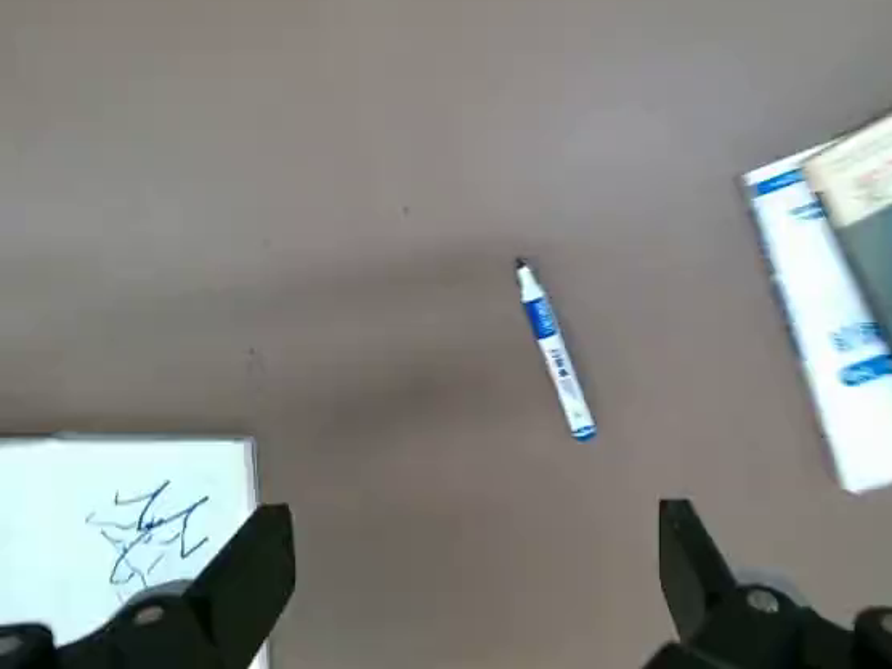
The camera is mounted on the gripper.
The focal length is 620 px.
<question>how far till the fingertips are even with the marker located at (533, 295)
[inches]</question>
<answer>10.8 inches</answer>
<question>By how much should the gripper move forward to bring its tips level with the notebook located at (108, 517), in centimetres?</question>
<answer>29.2 centimetres</answer>
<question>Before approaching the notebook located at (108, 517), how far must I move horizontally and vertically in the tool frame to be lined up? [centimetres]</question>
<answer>30.0 centimetres to the left, 15.5 centimetres down</answer>
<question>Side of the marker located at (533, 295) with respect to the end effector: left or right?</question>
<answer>right</answer>
